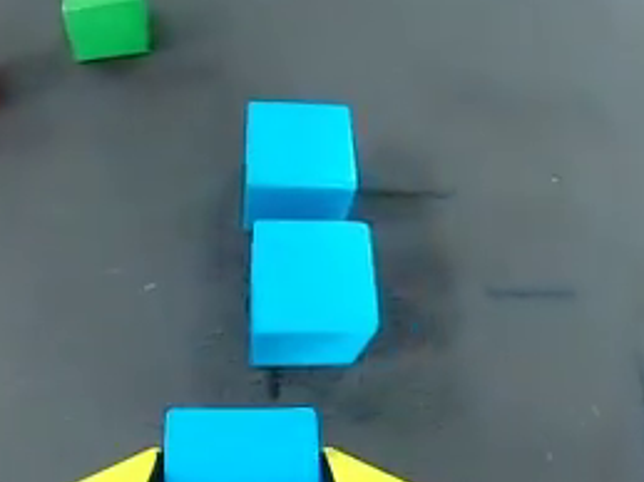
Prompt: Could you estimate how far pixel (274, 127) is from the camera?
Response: 14.8 centimeters

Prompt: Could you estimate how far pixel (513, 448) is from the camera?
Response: 14.2 centimeters

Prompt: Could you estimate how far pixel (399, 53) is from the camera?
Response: 21.4 centimeters

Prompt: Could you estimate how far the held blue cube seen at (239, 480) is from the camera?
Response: 8.9 centimeters

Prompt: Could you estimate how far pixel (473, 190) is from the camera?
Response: 18.4 centimeters

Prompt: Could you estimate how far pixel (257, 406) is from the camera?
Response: 13.9 centimeters

